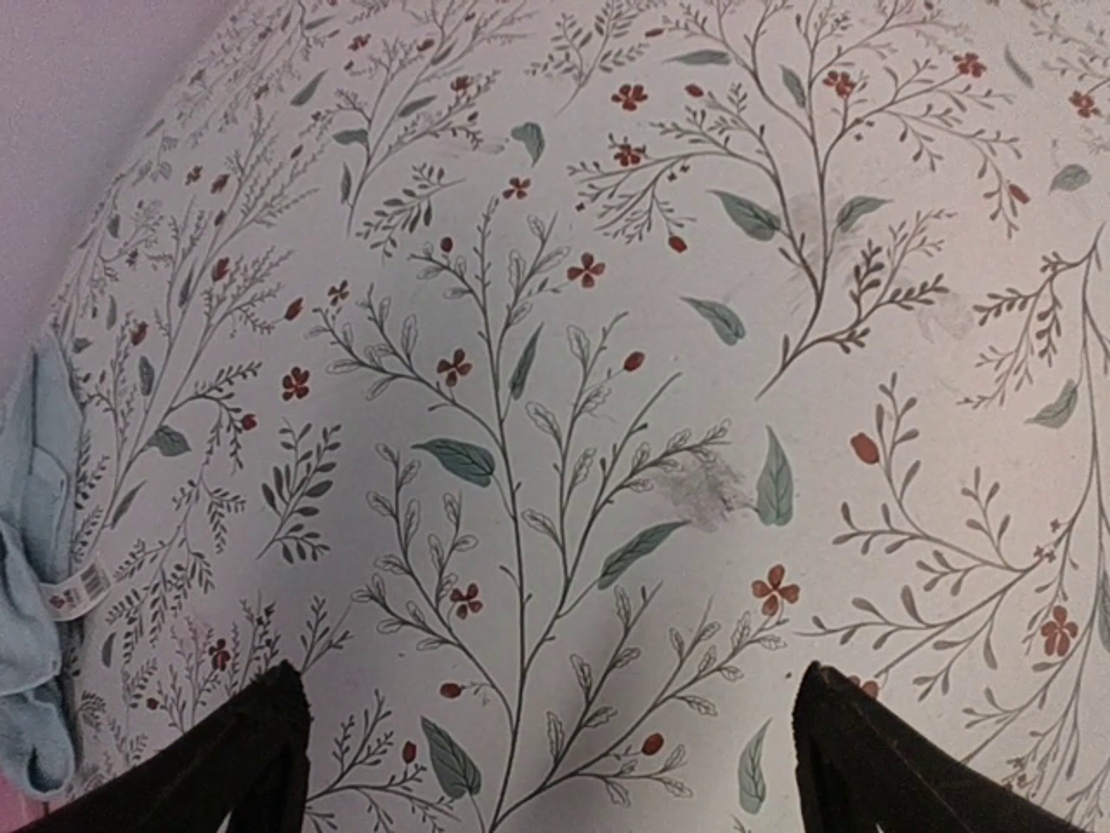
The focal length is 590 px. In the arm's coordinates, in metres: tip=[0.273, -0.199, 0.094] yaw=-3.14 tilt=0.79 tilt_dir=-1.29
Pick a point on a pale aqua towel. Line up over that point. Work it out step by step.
Pale aqua towel: at (40, 415)
Going straight down, the gripper lands at: (629, 653)
Offset right in the image ≈ -0.399 m
Offset up in the image ≈ 0.111 m
Image right, in the arm's axes = (cos(yaw), sin(yaw)) = (cos(-3.14), sin(-3.14)) = (-1.000, -0.002)
Image up, in the arm's axes = (-sin(yaw), cos(yaw)) = (0.002, -1.000)
Move = offset right · image right + offset up · image up = -0.399 · (-1.000, -0.002) + 0.111 · (0.002, -1.000) = (0.399, -0.110) m
Target = tip + move = (0.273, -0.199) + (0.399, -0.110) = (0.672, -0.309) m
Length of the move = √(0.399² + (-0.110)²) = 0.414 m
Lined up already (within 0.02 m)? 0.414 ≥ 0.02, so no
